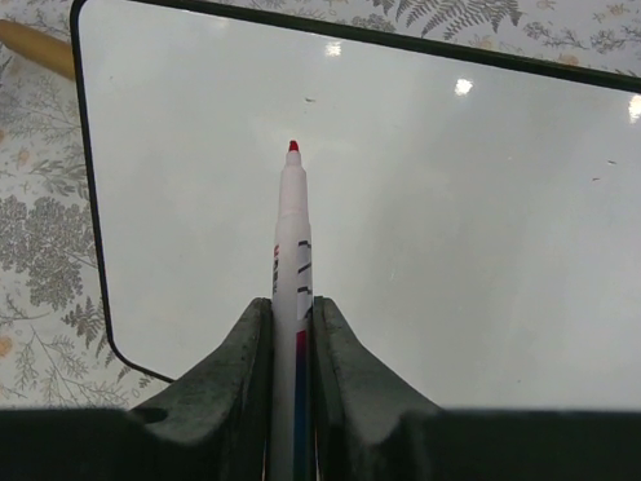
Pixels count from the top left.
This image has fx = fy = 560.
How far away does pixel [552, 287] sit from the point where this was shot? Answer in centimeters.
30.1 centimeters
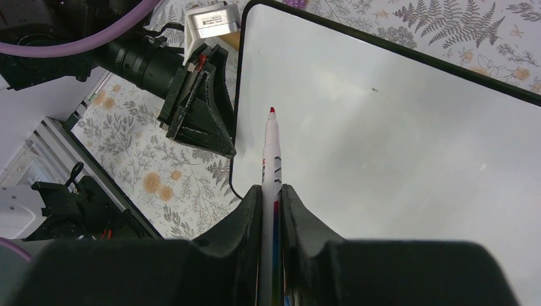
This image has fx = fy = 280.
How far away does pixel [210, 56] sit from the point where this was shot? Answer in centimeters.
30.8 centimeters
